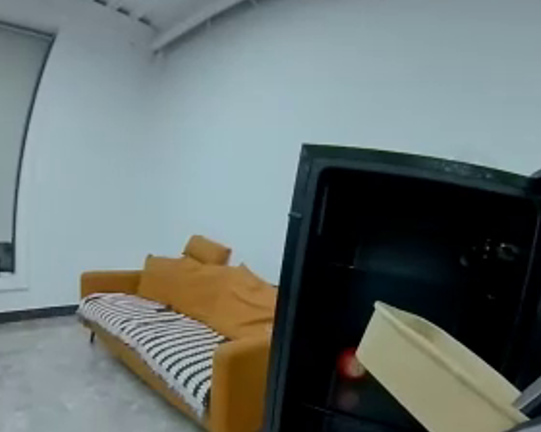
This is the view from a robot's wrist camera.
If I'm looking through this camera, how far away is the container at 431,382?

133 millimeters.

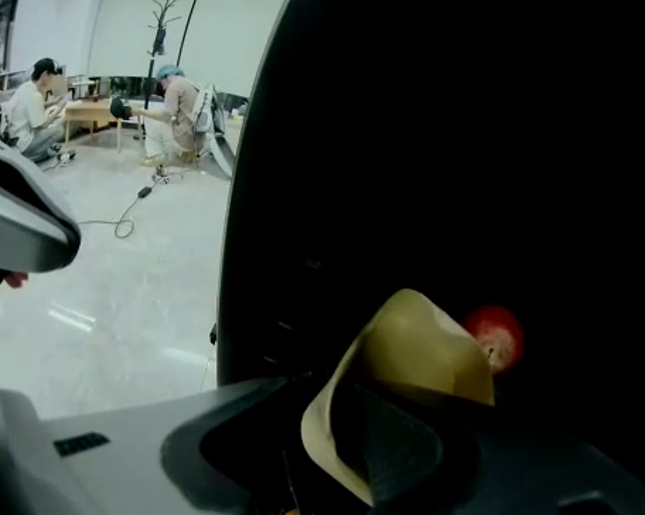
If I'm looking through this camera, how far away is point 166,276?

816 millimeters.

